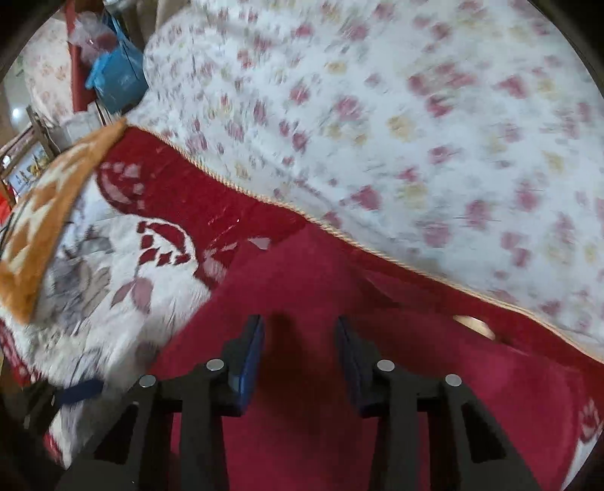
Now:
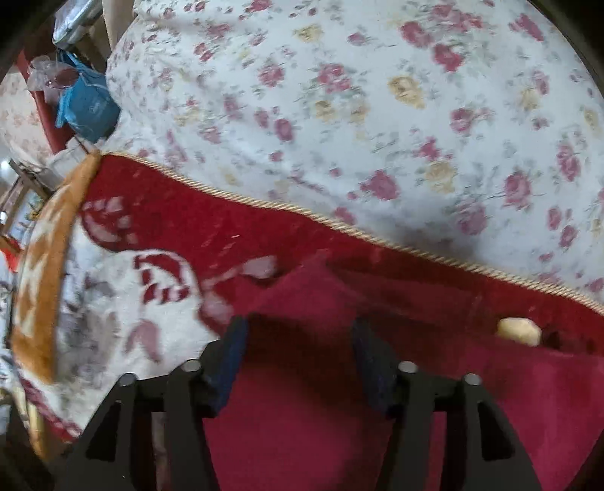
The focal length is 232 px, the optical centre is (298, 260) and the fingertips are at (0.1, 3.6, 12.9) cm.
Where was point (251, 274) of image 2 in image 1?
[248, 250]
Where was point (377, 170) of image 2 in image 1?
[366, 185]
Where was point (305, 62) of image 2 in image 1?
[328, 91]
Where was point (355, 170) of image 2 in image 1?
[349, 183]
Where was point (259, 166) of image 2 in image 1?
[271, 166]
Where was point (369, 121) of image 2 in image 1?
[366, 146]
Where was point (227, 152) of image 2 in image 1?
[246, 149]
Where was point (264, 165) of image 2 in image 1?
[276, 166]
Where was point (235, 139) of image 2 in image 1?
[256, 140]
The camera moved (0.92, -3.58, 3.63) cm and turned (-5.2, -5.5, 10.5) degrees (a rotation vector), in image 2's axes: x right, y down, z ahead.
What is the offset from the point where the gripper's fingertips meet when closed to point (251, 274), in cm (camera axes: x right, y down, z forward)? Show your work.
Same point in image 1: (248, 250)
Lens distortion: small
With the camera's turn undone = (248, 250) rotated by (5.2, 5.5, -10.5) degrees = (268, 236)
Disparity in y = 236 - 274 = -38 px
Pixels from centre = 236 - 260 = -24 px
Depth = (focal length × move down - pixels from centre × move ahead) / disparity = (232 × (-3.58) - (-24) × 3.63) / (-38) = (-830.56 - (-87.12)) / (-38) = -743.44 / (-38) = 19.6 cm
Right of the camera = (x - centre x) × depth / focal length = (251 - 298) × 19.6 / 232 = -4.0 cm
Down from the camera = (y - centre y) × depth / focal length = (274 - 260) × 19.6 / 232 = 1.2 cm
From the fingertips = (right, down, depth) - fingertips = (-4.0, 1.2, 19.6) - (0.1, 3.6, 12.9) = (-4.1, -2.4, 6.7) cm
Between the fingers? no
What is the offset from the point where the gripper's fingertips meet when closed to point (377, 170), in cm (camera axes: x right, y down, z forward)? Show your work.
Same point in image 1: (366, 185)
Lens distortion: small
With the camera's turn undone = (366, 185) rotated by (5.2, 5.5, -10.5) degrees = (376, 144)
Disparity in y = 144 - 170 = -26 px
Pixels from centre = 144 - 260 = -116 px
Depth = (focal length × move down - pixels from centre × move ahead) / disparity = (232 × (-3.58) - (-116) × 3.63) / (-26) = (-830.56 - (-421.08)) / (-26) = -409.48 / (-26) = 15.7 cm
Right of the camera ≈ 6.0 cm
Down from the camera ≈ -6.8 cm
From the fingertips = (right, down, depth) - fingertips = (6.0, -6.8, 15.7) - (0.1, 3.6, 12.9) = (5.9, -10.4, 2.8) cm
Between the fingers? no
